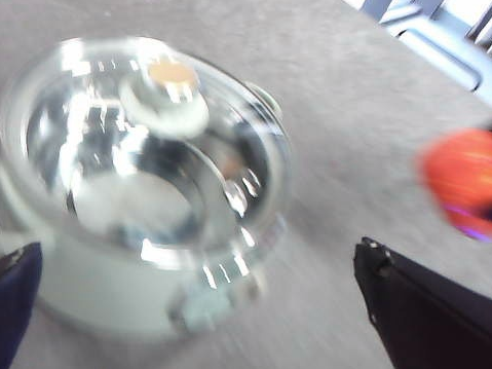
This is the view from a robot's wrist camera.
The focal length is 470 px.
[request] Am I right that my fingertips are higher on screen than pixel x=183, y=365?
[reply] Yes.
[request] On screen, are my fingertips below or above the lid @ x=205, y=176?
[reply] In the image, the fingertips are below the lid @ x=205, y=176.
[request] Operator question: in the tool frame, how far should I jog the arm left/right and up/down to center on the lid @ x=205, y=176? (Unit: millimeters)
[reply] Move 5 mm right and 109 mm down.
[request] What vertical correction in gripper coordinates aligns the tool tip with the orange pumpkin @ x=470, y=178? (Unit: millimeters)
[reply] The gripper should go 57 mm down.
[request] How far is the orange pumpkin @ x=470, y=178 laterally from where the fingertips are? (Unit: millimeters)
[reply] 193 mm right, approximately.
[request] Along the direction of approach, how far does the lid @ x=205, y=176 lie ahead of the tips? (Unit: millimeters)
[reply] 324 mm in the pointing direction.
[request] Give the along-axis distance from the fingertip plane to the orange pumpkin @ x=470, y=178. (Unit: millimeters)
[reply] I'd say 195 mm.
